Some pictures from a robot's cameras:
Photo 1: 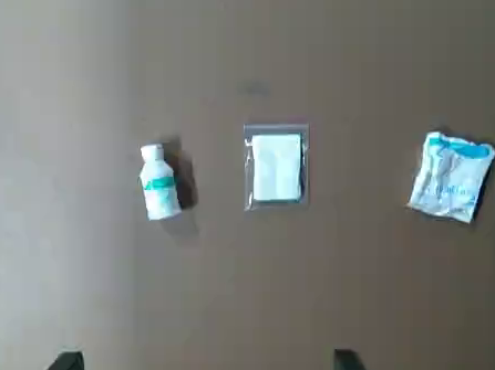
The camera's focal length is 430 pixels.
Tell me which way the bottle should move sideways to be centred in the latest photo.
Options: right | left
right
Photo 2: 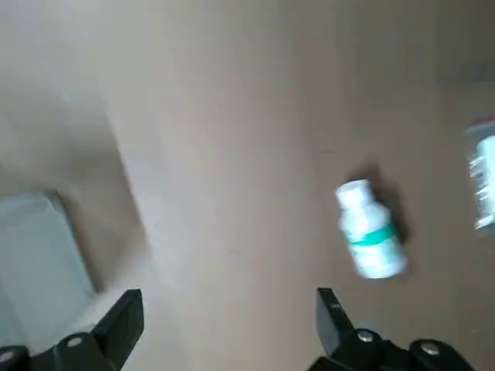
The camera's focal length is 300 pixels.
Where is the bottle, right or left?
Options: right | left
right
